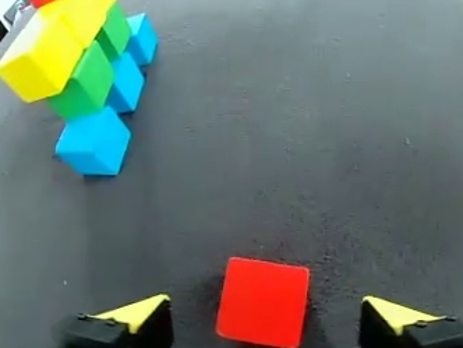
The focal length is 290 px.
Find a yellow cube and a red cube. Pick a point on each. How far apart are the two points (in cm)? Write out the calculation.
Yellow cube: at (38, 60), depth ≈ 9.0 cm
Red cube: at (265, 294), depth ≈ 10.0 cm
Gap in the image plane ≈ 13.5 cm
Depth gap = 10.0 - 9.0 = 1.0 cm
Total distance = √(gap in the image plane² + depth gap²) = √(13.5² + 1.0²) = 13.5 cm
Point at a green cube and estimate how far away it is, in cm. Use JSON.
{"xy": [85, 94], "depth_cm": 12.6}
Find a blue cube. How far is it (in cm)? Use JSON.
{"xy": [94, 140], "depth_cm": 13.5}
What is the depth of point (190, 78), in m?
0.184
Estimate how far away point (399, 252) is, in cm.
13.1
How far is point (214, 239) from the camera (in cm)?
14.0
